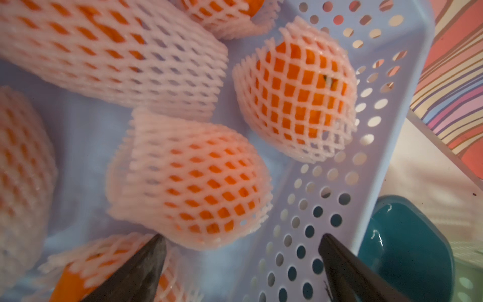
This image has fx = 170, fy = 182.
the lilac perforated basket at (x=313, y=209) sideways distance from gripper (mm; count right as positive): +55
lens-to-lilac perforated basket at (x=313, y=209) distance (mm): 130
